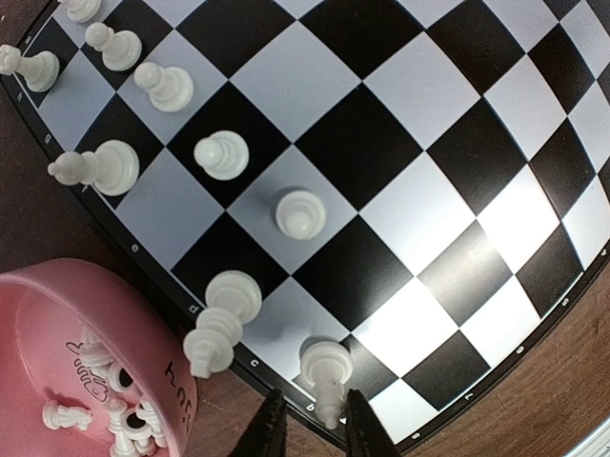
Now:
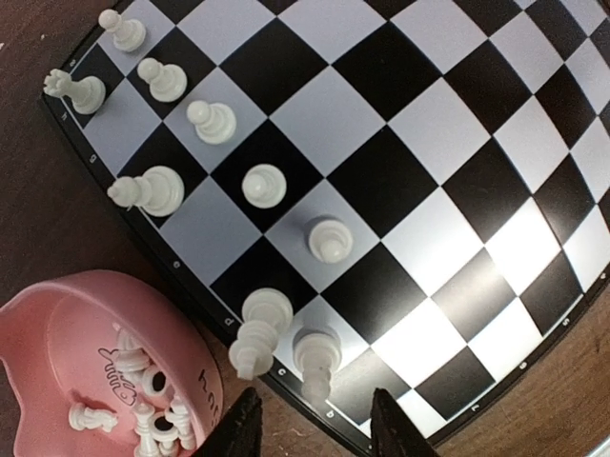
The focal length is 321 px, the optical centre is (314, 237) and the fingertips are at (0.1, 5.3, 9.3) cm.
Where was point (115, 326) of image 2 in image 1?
[78, 318]
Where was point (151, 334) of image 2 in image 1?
[109, 327]
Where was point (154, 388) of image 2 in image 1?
[122, 384]
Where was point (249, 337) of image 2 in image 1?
[205, 327]
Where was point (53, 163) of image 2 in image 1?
[14, 148]
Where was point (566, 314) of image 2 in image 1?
[565, 294]
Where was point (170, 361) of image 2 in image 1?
[129, 355]
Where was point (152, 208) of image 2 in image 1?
[104, 187]
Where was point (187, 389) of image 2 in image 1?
[150, 385]
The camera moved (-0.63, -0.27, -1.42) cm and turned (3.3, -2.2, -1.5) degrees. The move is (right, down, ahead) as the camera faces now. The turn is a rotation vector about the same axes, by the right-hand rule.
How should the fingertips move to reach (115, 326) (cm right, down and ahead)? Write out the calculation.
Match in image 1: (78, 318)
Lens distortion: too large to triangulate
Estimated depth ~ 12.9 cm
Right of the camera ~ -9.4 cm
Down from the camera ~ 4.2 cm
From the fingertips = (right, down, depth) - fingertips = (-9.4, 4.2, 12.9) - (0.1, 5.3, 9.3) = (-9.5, -1.1, 3.6) cm
Would the fingertips close on that exact spot? no
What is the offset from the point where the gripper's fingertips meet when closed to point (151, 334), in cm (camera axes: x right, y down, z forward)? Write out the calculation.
Match in image 1: (109, 327)
Lens distortion: too large to triangulate
Estimated depth ~ 10.9 cm
Right of the camera ~ -6.3 cm
Down from the camera ~ 3.7 cm
From the fingertips = (right, down, depth) - fingertips = (-6.3, 3.7, 10.9) - (0.1, 5.3, 9.3) = (-6.4, -1.6, 1.6) cm
Would the fingertips close on that exact spot? no
